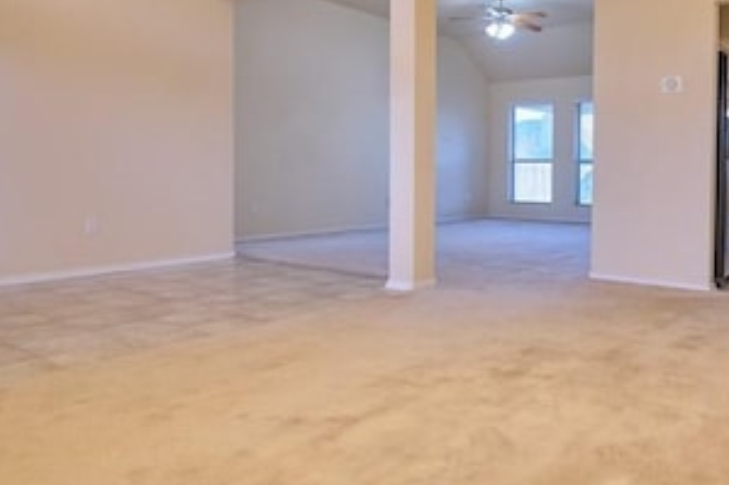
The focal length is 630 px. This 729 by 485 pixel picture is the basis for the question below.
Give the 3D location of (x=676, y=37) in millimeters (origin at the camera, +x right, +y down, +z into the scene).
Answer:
(2318, -1529, 4178)

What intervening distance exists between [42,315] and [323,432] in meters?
2.75

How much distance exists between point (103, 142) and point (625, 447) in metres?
5.19

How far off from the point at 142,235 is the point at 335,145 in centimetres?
322

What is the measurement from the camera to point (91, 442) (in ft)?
7.81

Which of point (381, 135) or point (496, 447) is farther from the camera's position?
point (381, 135)

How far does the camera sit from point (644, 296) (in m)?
4.13

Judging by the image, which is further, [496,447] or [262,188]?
[262,188]

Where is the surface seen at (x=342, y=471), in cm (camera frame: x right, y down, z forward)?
(-3, 66, 198)

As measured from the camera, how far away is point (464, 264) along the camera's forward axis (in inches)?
233

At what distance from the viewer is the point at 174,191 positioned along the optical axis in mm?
6424

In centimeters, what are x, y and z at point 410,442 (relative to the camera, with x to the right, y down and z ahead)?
(18, 64, 213)

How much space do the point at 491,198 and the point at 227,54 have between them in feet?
19.6

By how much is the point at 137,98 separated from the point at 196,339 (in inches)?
127

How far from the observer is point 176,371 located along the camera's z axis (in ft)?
10.1

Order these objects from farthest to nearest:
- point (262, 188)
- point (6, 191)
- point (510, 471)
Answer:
1. point (262, 188)
2. point (6, 191)
3. point (510, 471)

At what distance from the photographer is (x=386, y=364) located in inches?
117

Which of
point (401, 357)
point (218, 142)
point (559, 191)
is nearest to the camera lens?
point (401, 357)

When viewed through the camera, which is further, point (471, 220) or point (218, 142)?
point (471, 220)

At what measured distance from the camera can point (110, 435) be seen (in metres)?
2.42

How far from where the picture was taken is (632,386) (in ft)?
8.05

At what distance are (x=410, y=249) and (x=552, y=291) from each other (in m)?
1.08

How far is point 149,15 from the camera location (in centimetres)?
608
